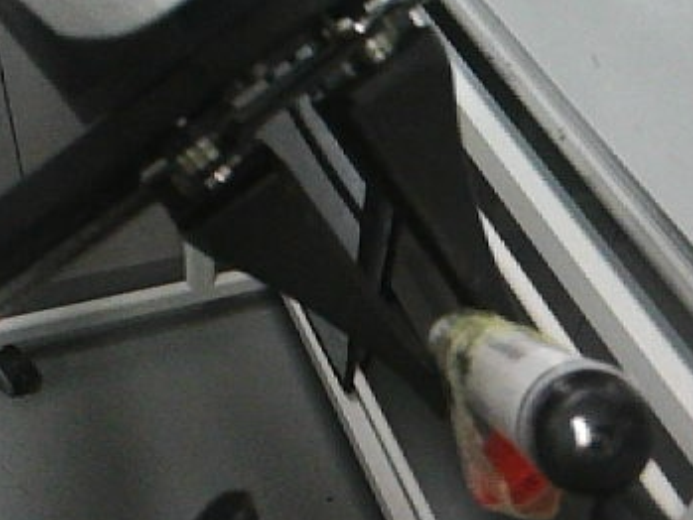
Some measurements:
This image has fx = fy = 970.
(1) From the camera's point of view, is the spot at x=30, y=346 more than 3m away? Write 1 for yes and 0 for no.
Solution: 0
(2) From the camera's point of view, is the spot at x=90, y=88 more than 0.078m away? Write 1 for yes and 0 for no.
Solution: 1
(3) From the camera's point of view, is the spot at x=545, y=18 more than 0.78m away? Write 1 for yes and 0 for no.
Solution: 0
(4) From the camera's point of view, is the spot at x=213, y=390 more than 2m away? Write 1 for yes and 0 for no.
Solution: 0
